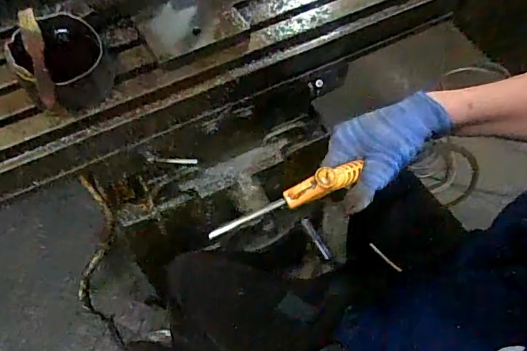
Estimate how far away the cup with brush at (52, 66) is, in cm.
51.7
